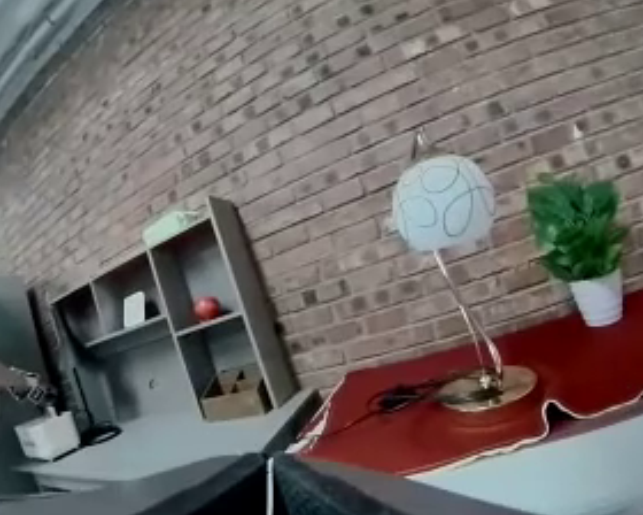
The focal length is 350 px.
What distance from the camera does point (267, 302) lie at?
3.289 ft

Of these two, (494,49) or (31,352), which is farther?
(31,352)

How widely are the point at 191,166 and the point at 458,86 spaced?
2.728ft

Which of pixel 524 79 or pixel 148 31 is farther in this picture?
pixel 148 31

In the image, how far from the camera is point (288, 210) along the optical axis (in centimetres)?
98.6

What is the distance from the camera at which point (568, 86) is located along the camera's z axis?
762 mm

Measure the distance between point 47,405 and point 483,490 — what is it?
3.939 ft

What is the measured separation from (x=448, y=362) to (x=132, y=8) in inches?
68.54

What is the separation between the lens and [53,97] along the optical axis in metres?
1.326

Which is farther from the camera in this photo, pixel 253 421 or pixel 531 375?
pixel 253 421

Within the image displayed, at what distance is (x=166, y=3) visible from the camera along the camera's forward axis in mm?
1112

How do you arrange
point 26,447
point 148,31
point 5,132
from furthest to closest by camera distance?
1. point 5,132
2. point 148,31
3. point 26,447

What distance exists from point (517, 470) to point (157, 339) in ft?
3.682

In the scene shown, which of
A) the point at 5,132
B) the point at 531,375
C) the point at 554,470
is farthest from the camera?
the point at 5,132

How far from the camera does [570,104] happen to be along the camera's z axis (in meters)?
0.763

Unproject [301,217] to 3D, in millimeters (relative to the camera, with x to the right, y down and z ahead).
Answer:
(-53, -114, 973)

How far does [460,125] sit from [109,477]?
1.223 metres

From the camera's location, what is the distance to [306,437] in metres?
0.558

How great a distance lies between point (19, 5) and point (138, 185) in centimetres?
107.6

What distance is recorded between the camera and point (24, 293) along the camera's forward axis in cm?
130.5

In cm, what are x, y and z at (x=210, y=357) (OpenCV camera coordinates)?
(-35.1, 32.0, 103.4)

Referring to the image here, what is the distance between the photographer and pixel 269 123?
996mm

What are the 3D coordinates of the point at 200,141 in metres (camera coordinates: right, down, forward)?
(-0.389, -0.389, 1.070)
